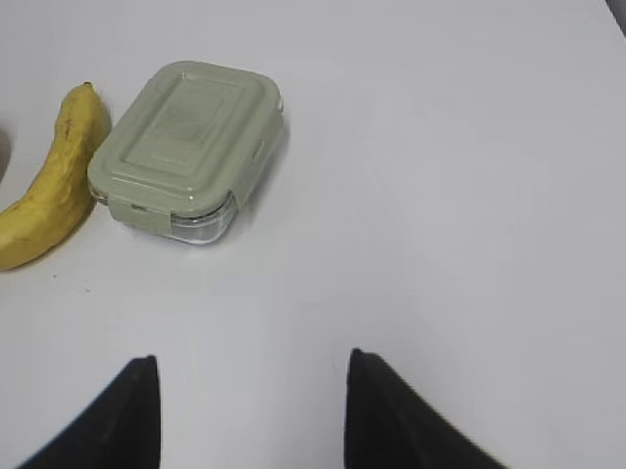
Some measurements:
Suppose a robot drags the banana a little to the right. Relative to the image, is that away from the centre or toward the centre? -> toward the centre
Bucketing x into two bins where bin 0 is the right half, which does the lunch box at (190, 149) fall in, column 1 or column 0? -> column 1
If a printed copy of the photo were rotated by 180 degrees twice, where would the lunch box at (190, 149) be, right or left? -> left
